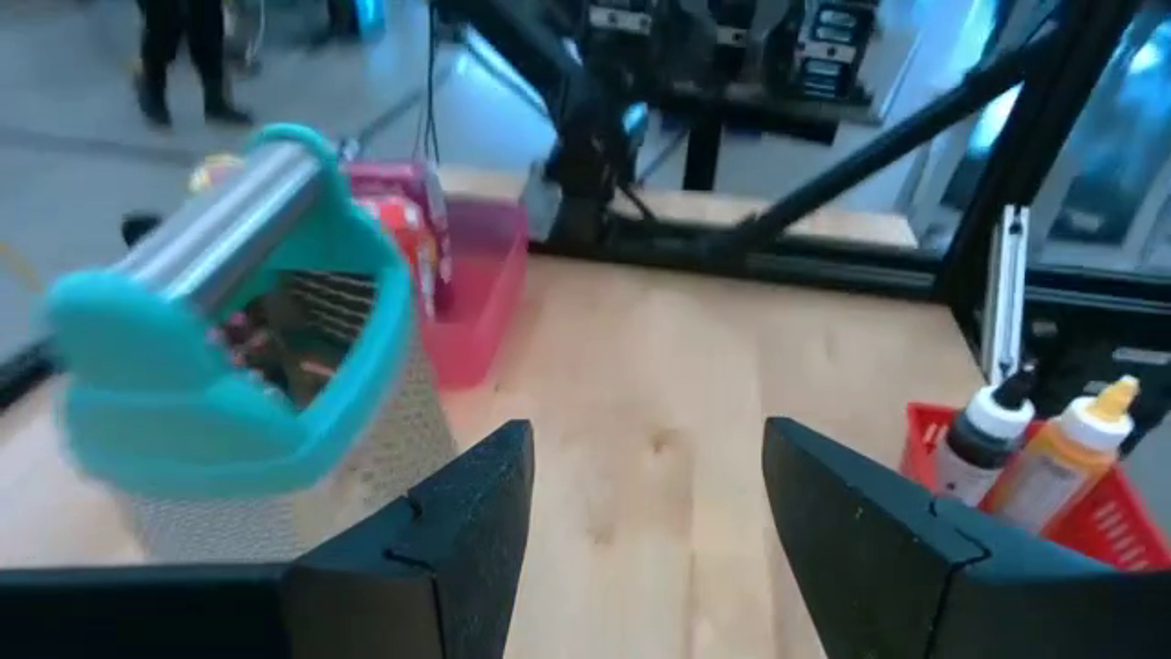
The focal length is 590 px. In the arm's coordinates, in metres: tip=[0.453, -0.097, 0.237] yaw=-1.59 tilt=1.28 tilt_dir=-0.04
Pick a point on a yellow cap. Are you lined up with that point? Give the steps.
Yellow cap: at (1107, 409)
Where the gripper would land if lowered vertically: below the image
Error right in the image ≈ 0.266 m
Error up in the image ≈ 0.145 m
Image right, in the arm's axes = (cos(yaw), sin(yaw)) = (cos(-1.59), sin(-1.59)) = (-0.019, -1.000)
Image up, in the arm's axes = (-sin(yaw), cos(yaw)) = (1.000, -0.019)
Move = error right × image right + error up × image up = 0.266 × (-0.019, -1.000) + 0.145 × (1.000, -0.019) = (0.140, -0.269) m
New position = tip + move = (0.453, -0.097) + (0.140, -0.269) = (0.593, -0.366) m
Length of the move = √(0.140² + (-0.269)²) = 0.303 m
Lined up (within 0.02 m)? 0.303 ≥ 0.02, so no
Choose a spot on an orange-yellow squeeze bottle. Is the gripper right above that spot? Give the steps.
Orange-yellow squeeze bottle: at (1067, 458)
Where the gripper would land if lowered vertically: below the image
Error right in the image ≈ 0.260 m
Error up in the image ≈ 0.141 m
Image right, in the arm's axes = (cos(yaw), sin(yaw)) = (cos(-1.59), sin(-1.59)) = (-0.019, -1.000)
Image up, in the arm's axes = (-sin(yaw), cos(yaw)) = (1.000, -0.019)
Move = error right × image right + error up × image up = 0.260 × (-0.019, -1.000) + 0.141 × (1.000, -0.019) = (0.136, -0.263) m
New position = tip + move = (0.453, -0.097) + (0.136, -0.263) = (0.589, -0.360) m
Length of the move = √(0.136² + (-0.263)²) = 0.296 m
Lined up (within 0.02 m)? 0.296 ≥ 0.02, so no
